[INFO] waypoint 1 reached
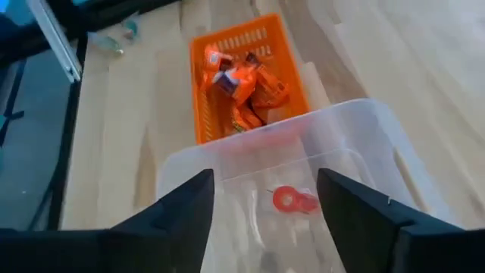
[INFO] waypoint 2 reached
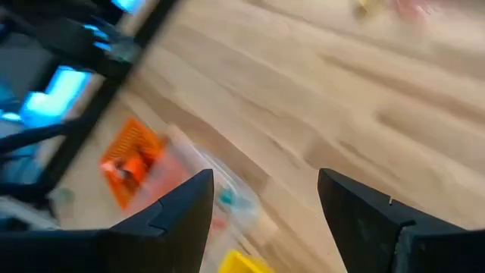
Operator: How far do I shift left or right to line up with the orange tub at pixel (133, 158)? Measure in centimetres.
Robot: 20.6cm left.
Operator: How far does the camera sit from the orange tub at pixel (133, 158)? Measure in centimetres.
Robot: 42.1cm.
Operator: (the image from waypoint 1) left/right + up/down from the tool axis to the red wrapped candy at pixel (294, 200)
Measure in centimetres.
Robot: 3.5cm right, then 8.8cm down.
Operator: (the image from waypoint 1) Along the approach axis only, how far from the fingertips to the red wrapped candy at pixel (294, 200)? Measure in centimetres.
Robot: 11.1cm.
